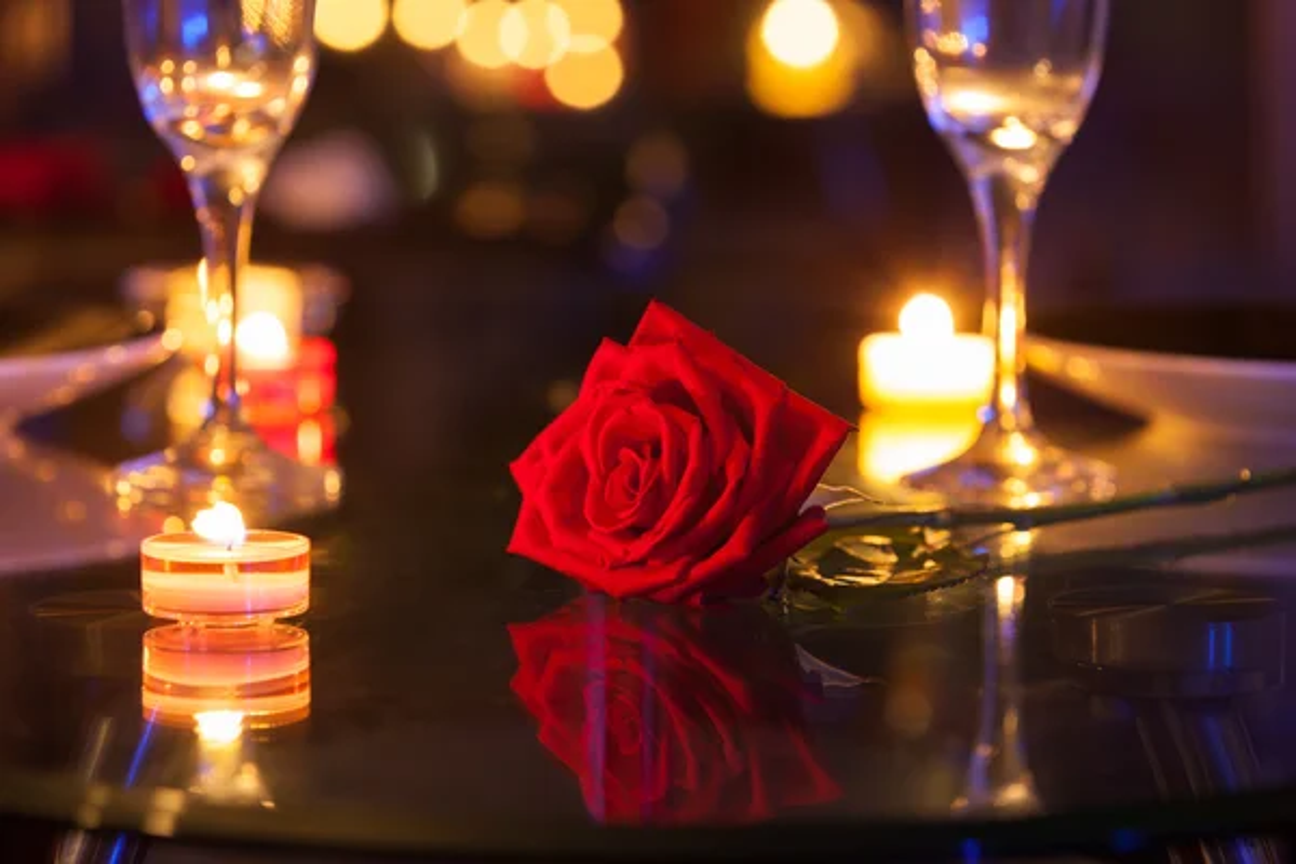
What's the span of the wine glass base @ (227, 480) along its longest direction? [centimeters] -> Somewhere around 6.5 centimeters.
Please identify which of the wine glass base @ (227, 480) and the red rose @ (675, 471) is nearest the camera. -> Closer: the red rose
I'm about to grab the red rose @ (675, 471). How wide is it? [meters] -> roughly 0.076 meters
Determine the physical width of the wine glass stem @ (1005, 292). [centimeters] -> 1.1 centimeters
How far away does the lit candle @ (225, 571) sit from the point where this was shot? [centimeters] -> It's about 73.6 centimeters away.
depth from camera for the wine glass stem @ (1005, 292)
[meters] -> 0.938 meters or so.
